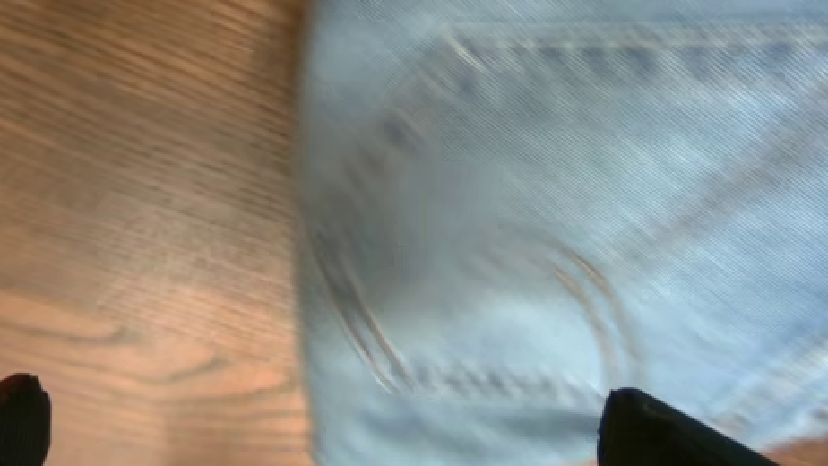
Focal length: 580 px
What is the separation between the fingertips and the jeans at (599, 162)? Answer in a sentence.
The distance from the fingertips to the jeans is 5.7 inches.
